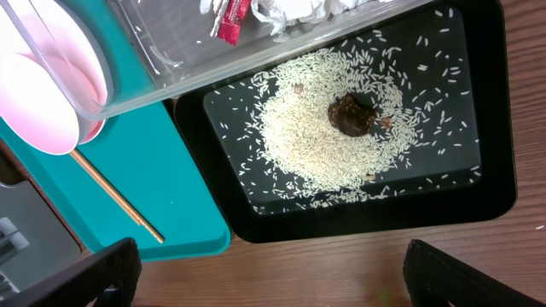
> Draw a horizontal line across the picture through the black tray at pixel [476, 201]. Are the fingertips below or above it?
Below
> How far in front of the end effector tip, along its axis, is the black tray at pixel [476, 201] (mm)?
Roughly 140 mm
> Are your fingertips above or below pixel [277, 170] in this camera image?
Below
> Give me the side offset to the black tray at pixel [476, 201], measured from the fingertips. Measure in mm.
Right by 188 mm
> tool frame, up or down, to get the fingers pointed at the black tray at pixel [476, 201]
Down
